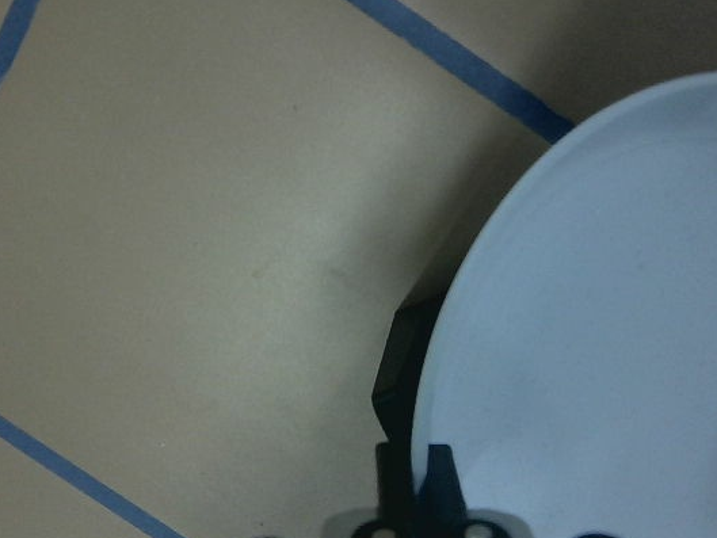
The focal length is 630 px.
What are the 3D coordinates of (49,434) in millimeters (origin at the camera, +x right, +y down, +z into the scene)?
(-132, 71, 272)

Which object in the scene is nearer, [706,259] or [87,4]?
[706,259]

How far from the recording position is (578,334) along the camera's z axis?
0.19m

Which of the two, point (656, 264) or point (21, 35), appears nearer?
point (656, 264)

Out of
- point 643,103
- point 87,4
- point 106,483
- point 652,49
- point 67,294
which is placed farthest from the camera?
point 106,483

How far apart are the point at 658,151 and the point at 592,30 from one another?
0.185 ft

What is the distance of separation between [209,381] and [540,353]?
133mm

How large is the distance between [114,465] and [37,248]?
0.10m

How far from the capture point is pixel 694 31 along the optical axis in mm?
200

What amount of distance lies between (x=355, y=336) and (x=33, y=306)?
133 mm

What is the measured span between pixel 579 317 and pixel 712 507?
0.08m

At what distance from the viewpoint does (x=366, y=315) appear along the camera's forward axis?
23.9 centimetres

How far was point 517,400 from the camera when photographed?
0.19m

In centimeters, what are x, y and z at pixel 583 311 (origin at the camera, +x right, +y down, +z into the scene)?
(6.9, 1.3, 19.3)

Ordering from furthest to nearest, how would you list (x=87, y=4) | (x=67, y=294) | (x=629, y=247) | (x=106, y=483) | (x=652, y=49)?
(x=106, y=483)
(x=67, y=294)
(x=87, y=4)
(x=652, y=49)
(x=629, y=247)

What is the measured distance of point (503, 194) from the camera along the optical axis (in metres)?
0.22

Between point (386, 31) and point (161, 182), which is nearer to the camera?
point (386, 31)

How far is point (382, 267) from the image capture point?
23.4 centimetres

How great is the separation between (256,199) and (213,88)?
43 mm

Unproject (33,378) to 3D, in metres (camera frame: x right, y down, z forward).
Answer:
(-0.136, 0.046, 0.266)

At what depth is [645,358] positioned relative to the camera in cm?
19.4

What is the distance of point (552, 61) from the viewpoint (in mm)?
208

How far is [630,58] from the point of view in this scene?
205mm
